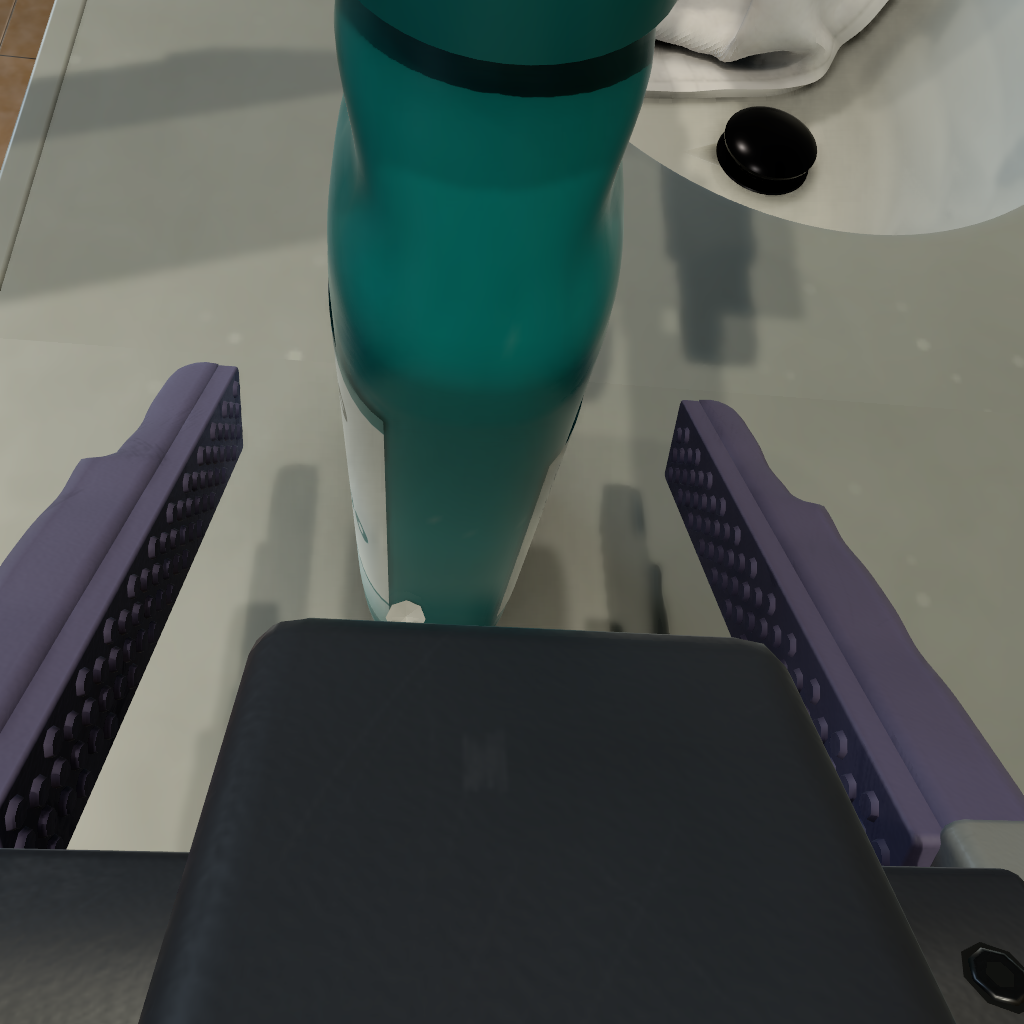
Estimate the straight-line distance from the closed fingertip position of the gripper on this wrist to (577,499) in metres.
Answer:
0.11

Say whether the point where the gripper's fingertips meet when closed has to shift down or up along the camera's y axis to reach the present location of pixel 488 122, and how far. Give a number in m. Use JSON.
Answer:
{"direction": "up", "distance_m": 0.026}

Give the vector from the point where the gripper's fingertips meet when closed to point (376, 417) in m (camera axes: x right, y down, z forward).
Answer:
(-0.010, 0.003, -0.039)

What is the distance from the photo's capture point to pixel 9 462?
25.5cm

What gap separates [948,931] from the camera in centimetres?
6.2

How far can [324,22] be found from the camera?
339 millimetres

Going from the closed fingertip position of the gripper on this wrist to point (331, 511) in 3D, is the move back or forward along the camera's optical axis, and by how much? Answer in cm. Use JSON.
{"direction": "forward", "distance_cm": 9.3}

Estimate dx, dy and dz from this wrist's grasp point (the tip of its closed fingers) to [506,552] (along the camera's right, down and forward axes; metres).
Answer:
(0.008, 0.025, 0.010)

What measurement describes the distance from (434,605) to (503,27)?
0.13 meters

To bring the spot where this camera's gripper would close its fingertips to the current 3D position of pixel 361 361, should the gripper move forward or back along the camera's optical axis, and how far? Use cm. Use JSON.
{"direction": "back", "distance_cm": 4.6}

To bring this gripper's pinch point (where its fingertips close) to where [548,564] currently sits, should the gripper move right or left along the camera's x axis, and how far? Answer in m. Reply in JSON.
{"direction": "right", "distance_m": 0.020}

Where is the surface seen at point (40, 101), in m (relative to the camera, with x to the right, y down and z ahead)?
(-0.164, -0.143, 0.308)

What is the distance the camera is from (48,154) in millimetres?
299

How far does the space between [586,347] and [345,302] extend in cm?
3.3

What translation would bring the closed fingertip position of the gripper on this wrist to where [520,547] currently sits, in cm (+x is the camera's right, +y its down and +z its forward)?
(1.1, 2.4, 1.7)

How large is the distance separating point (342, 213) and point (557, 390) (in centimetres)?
3.7

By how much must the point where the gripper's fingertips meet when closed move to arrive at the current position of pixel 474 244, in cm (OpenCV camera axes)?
(0.5, -1.5, -6.3)

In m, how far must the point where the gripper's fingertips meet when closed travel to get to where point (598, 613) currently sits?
0.11

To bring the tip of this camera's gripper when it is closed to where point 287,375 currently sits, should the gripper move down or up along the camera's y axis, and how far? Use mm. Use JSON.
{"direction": "up", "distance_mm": 26}

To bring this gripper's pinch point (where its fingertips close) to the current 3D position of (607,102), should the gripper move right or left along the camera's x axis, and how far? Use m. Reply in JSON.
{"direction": "right", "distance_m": 0.020}
